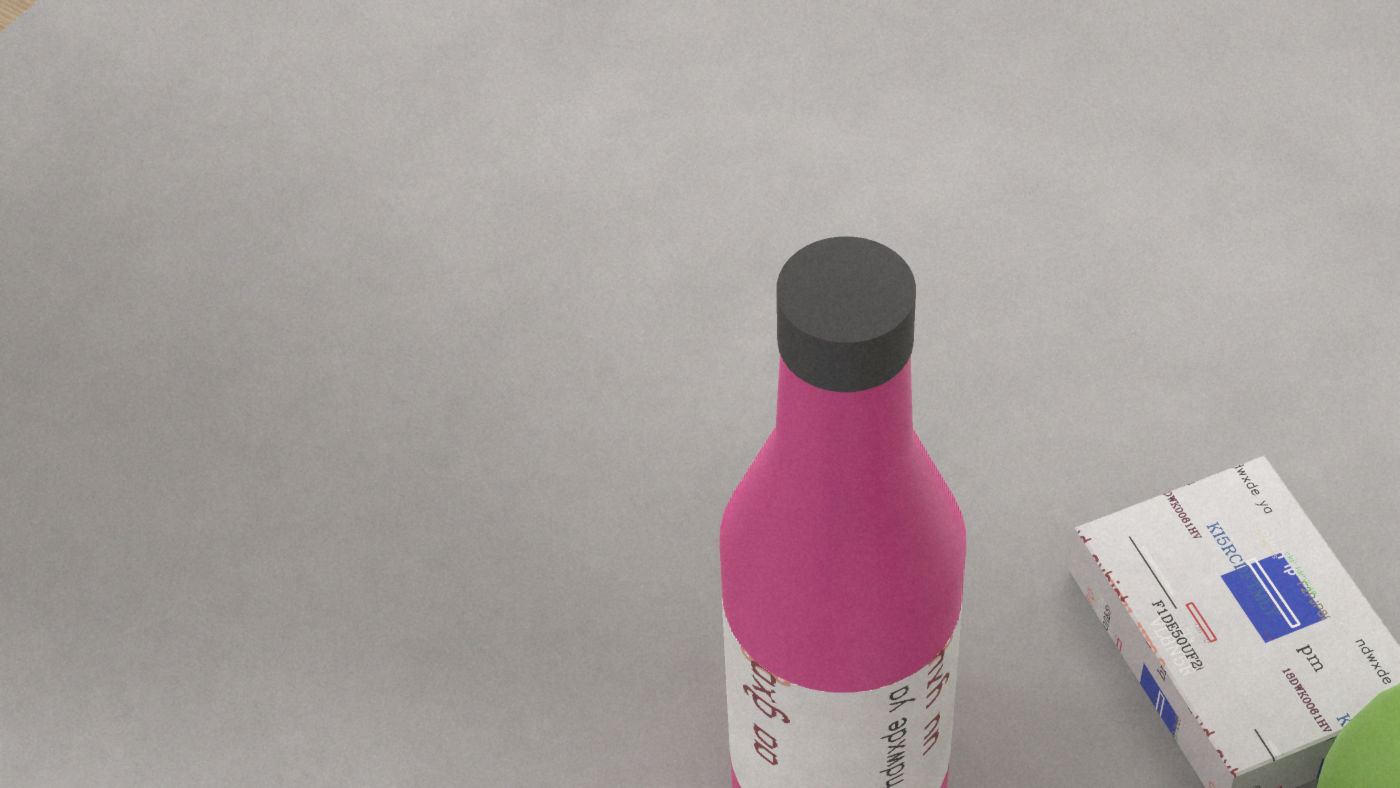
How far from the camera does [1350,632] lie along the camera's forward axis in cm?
74.2

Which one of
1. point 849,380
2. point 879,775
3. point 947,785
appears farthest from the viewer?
point 947,785

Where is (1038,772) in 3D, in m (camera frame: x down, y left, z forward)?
(0.109, -0.097, 0.744)

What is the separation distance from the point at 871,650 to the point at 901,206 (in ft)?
0.967

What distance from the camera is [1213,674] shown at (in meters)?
0.735

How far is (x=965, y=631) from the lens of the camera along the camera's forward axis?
775mm

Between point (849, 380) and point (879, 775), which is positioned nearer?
point (849, 380)

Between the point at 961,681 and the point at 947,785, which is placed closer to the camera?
the point at 947,785

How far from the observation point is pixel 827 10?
3.088 feet

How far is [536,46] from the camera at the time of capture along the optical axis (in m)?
0.935

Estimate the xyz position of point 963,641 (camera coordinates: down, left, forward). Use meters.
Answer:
(0.074, -0.079, 0.773)

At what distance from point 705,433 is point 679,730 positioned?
0.358 ft

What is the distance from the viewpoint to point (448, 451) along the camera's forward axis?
823 mm

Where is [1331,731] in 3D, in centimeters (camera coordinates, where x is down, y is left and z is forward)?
(9.4, -17.6, 72.2)

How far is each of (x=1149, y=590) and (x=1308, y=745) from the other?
2.55 inches

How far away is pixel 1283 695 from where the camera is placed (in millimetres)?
730

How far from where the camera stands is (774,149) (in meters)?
0.899

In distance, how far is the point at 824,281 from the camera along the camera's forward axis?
0.558 m

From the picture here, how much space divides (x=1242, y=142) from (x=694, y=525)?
9.66 inches

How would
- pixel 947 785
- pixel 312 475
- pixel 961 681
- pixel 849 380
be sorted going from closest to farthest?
pixel 849 380 → pixel 947 785 → pixel 961 681 → pixel 312 475

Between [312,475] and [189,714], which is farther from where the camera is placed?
[312,475]

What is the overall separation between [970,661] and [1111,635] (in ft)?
0.140

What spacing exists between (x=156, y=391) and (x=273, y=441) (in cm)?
4.6
